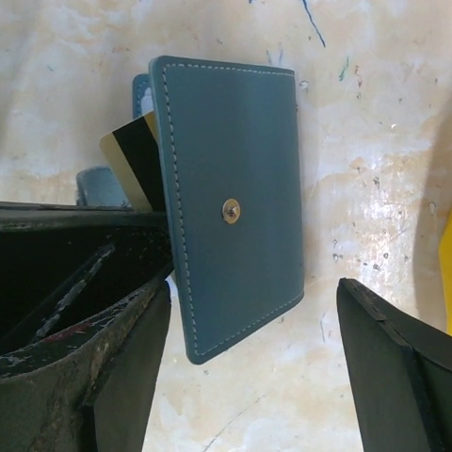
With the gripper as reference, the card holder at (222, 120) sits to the left.
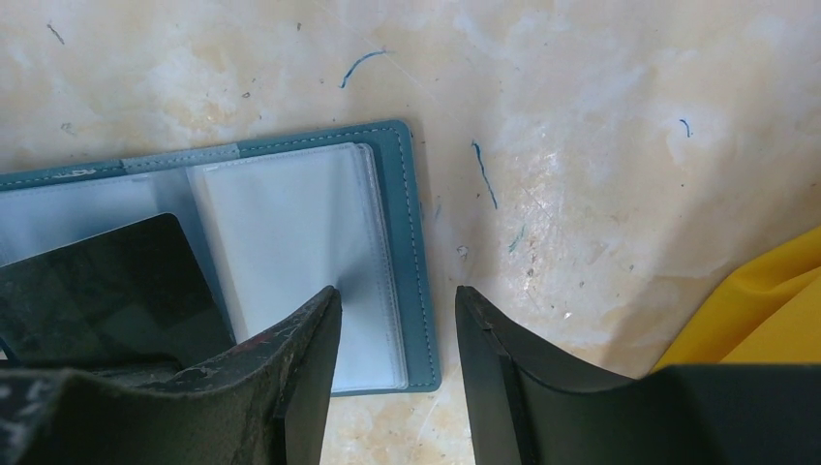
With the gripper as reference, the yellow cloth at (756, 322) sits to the right.
